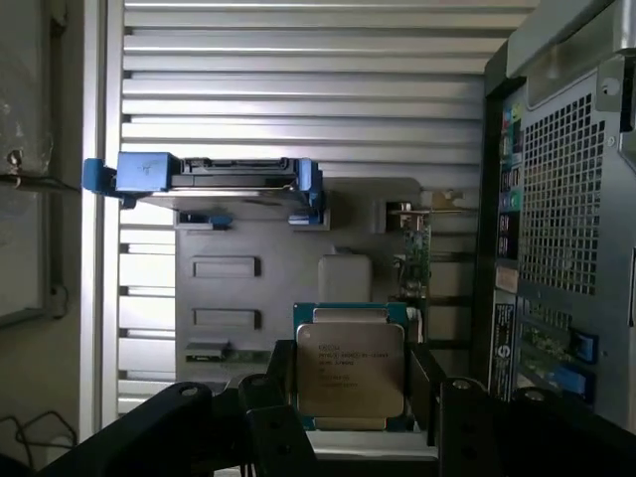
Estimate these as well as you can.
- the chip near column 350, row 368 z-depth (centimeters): 13.3
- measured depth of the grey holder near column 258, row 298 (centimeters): 34.8
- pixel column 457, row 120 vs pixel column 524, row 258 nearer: pixel column 524, row 258
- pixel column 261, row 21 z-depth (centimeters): 35.0
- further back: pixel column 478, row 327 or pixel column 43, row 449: pixel column 43, row 449
